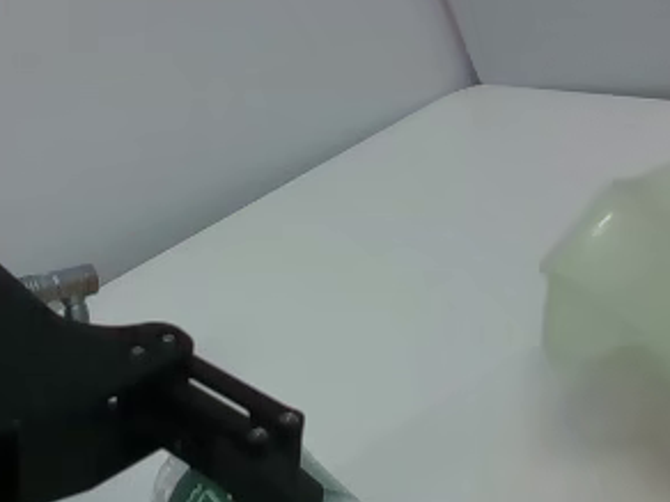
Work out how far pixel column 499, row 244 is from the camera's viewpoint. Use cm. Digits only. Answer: 66.7
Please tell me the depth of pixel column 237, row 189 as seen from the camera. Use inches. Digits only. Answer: 35.1
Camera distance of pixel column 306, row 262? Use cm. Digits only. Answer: 74.6
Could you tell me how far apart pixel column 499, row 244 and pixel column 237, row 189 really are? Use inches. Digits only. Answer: 10.5
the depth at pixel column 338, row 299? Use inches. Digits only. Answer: 26.9
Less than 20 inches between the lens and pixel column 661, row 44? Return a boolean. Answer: false
